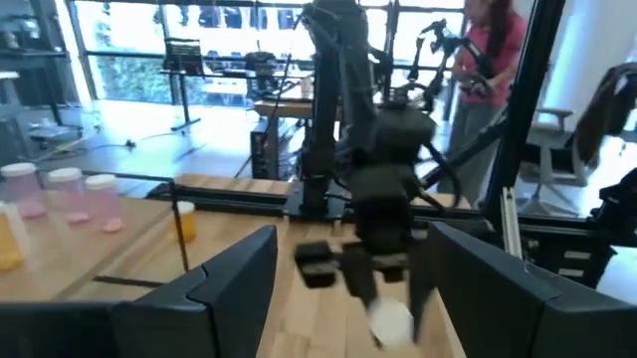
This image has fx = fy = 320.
1. The orange medicine bottle — how much sideways and how much up or down to line up?
A: left: 291 mm, down: 108 mm
B: left: 291 mm, up: 108 mm
C: right: 291 mm, down: 108 mm
D: right: 291 mm, up: 108 mm
A: left: 291 mm, down: 108 mm
2. In this image, is the white cap near (101, 182) less than 140 mm from the tips of the fingers?
A: No
B: Yes
A: No
3. What's the camera's distance to the orange medicine bottle?
A: 589 mm
B: 142 mm
C: 289 mm
C: 289 mm
